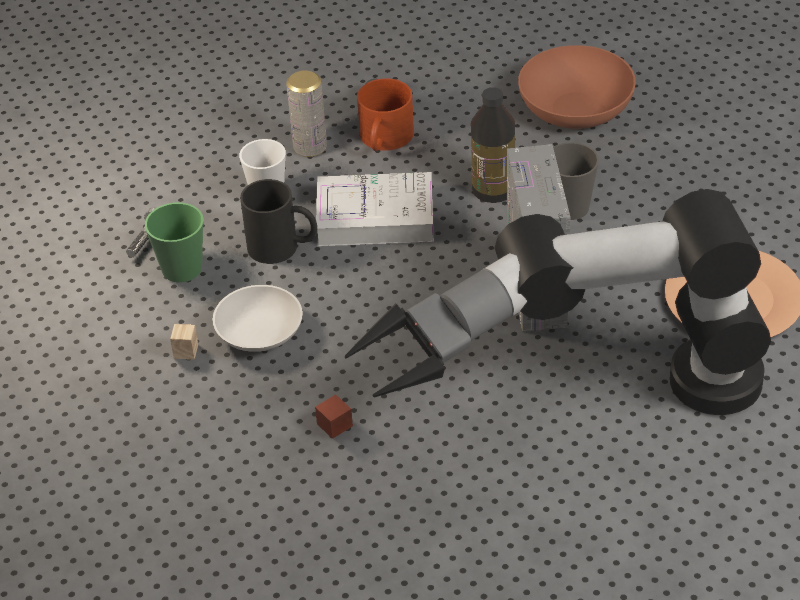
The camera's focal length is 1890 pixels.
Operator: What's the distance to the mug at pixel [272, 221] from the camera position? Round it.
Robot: 271 cm.
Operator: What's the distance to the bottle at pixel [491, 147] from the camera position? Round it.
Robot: 277 cm.
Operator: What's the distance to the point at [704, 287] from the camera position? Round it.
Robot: 235 cm.
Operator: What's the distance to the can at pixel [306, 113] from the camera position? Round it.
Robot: 288 cm.
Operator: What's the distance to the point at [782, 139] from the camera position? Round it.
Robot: 292 cm.
